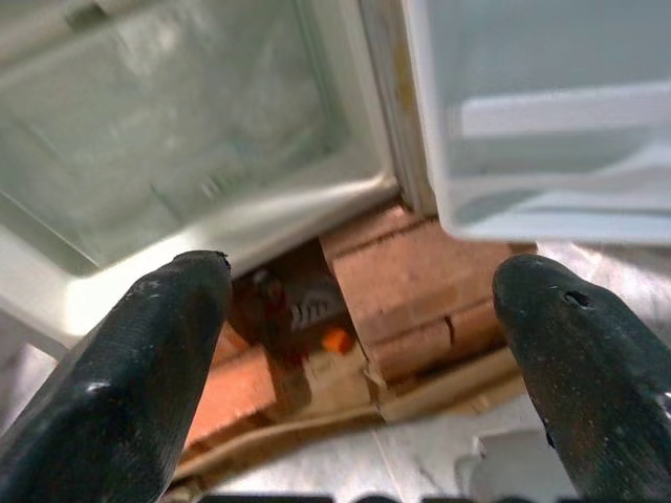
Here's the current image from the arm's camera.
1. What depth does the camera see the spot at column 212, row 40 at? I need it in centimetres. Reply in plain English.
Looking through the camera, the spot at column 212, row 40 is about 41.7 cm away.
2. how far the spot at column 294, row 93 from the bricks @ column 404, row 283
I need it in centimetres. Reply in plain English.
From the spot at column 294, row 93 to the bricks @ column 404, row 283 it is 25.0 cm.
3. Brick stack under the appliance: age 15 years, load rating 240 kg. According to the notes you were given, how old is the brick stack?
15 years
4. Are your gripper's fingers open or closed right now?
Open
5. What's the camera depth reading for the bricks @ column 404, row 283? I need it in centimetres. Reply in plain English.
Looking through the camera, the bricks @ column 404, row 283 is about 46.1 cm away.
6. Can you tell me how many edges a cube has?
Twelve
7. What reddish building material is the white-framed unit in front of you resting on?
Bricks
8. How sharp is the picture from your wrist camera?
Quite blurry
